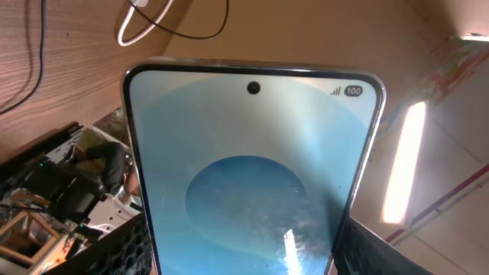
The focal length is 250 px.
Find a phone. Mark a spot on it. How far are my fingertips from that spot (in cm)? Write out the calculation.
Where the fingertips would meet: pixel (242, 225), depth ~ 9.5 cm
Phone: pixel (252, 133), depth ~ 7.5 cm
Ahead = object depth - fingertip depth = 7.5 - 9.5 = -2.0 cm
Right of the fingertips ~ 0.3 cm
Down from the fingertips ~ -3.5 cm
Total distance = sqrt(ahead**2 + right**2 + down**2) = sqrt((-2.0)**2 + 0.3**2 + (-3.5)**2) = 4.0 cm
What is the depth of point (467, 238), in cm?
206.3
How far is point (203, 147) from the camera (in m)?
0.077
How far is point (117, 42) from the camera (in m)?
0.512
